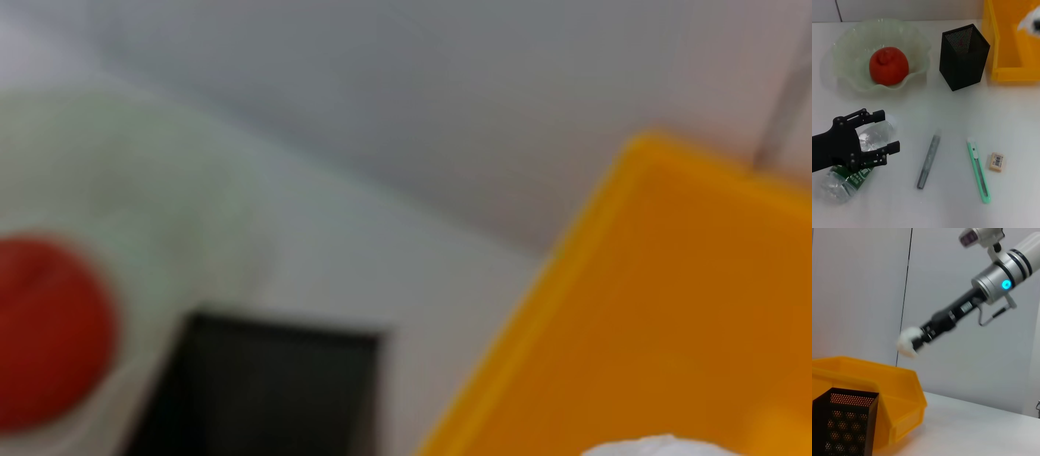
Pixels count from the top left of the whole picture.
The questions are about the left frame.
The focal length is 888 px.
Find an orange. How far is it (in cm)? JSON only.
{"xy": [52, 334], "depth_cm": 36.7}
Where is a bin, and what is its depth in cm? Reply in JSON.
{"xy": [736, 334], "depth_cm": 43.3}
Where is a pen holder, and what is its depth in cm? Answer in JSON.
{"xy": [249, 390], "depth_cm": 33.1}
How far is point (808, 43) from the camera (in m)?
0.37
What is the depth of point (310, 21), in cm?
48.7
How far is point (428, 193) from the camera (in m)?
0.51
